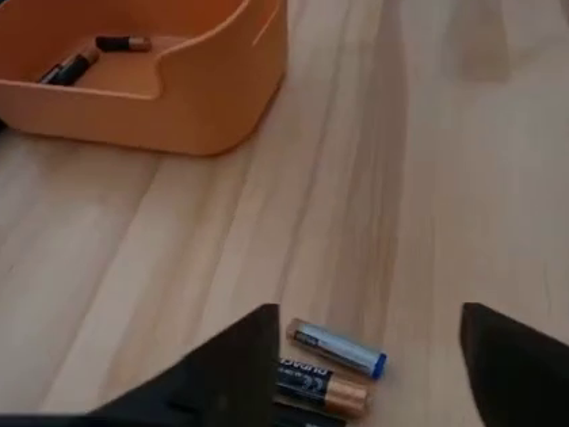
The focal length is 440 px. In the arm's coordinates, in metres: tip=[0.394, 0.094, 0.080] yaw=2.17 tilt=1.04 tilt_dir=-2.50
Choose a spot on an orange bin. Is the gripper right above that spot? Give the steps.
Orange bin: at (175, 99)
Spot straight below the gripper: (369, 423)
Gap right in the image ≈ -0.089 m
Gap up in the image ≈ 0.143 m
Image right, in the arm's axes = (cos(yaw), sin(yaw)) = (cos(2.17), sin(2.17)) = (-0.564, 0.826)
Image up, in the arm's axes = (-sin(yaw), cos(yaw)) = (-0.826, -0.564)
Move = gap right × image right + gap up × image up = -0.089 × (-0.564, 0.826) + 0.143 × (-0.826, -0.564) = (-0.068, -0.154) m
Goal = tip + move = (0.394, 0.094) + (-0.068, -0.154) = (0.326, -0.060) m
Distance to move = √((-0.068)² + (-0.154)²) = 0.168 m
Lined up (within 0.02 m)? 0.168 ≥ 0.02, so no
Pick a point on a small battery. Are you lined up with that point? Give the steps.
Small battery: at (333, 346)
Spot straight below the gripper: (369, 423)
Gap right in the image ≈ -0.013 m
Gap up in the image ≈ 0.028 m
Image right, in the arm's axes = (cos(yaw), sin(yaw)) = (cos(2.17), sin(2.17)) = (-0.564, 0.826)
Image up, in the arm's axes = (-sin(yaw), cos(yaw)) = (-0.826, -0.564)
Move = gap right × image right + gap up × image up = -0.013 × (-0.564, 0.826) + 0.028 × (-0.826, -0.564) = (-0.016, -0.027) m
Goal = tip + move = (0.394, 0.094) + (-0.016, -0.027) = (0.378, 0.067) m
Distance to move = √((-0.016)² + (-0.027)²) = 0.031 m
Lined up (within 0.02 m)? 0.031 ≥ 0.02, so no
